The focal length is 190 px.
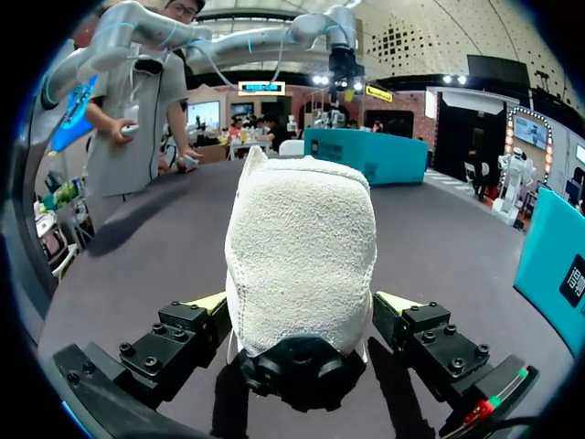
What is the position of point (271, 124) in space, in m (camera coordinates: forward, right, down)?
(2.605, -0.507, -1.514)

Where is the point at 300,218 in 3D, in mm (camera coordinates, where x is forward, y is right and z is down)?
(63, -2, -2)

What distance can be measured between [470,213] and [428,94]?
7.121 metres

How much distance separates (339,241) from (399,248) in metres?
0.202

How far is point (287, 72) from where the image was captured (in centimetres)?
533.1

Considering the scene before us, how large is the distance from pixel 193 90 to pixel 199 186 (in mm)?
6956

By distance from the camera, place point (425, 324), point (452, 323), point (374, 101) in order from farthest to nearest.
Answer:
point (374, 101)
point (452, 323)
point (425, 324)

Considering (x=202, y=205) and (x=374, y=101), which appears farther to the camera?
(x=374, y=101)

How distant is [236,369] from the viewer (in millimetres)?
95

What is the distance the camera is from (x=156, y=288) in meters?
0.149

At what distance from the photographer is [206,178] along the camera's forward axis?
0.540 metres

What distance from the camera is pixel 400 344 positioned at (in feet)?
0.219

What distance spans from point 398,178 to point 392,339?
529 millimetres

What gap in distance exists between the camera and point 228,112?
17.327 feet

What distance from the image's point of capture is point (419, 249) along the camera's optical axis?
0.747 feet

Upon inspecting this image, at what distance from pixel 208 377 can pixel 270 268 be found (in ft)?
0.344

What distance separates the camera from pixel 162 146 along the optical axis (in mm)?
2261

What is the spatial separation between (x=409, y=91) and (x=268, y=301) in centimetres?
772.6

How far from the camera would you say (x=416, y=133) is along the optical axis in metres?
5.355

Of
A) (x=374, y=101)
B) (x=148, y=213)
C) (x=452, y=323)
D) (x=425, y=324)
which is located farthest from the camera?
(x=374, y=101)

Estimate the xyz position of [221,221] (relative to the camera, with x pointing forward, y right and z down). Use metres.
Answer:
(0.285, -0.133, -0.005)

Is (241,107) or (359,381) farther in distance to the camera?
(241,107)

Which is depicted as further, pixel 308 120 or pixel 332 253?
pixel 308 120
